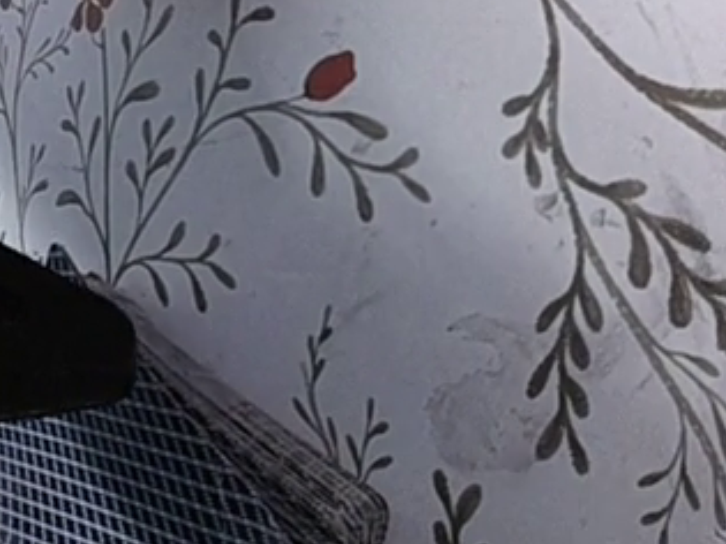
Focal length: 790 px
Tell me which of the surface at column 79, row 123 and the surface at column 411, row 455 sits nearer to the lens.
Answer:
surface at column 411, row 455
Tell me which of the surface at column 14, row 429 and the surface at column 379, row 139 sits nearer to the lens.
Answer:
surface at column 379, row 139
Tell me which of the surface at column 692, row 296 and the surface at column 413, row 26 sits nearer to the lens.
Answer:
surface at column 692, row 296
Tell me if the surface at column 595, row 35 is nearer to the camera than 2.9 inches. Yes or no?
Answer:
no
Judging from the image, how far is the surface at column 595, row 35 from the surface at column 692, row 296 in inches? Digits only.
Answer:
1.4
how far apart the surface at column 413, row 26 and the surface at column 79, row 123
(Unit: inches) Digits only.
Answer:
3.7
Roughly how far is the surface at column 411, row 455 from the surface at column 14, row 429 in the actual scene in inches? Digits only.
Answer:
3.2
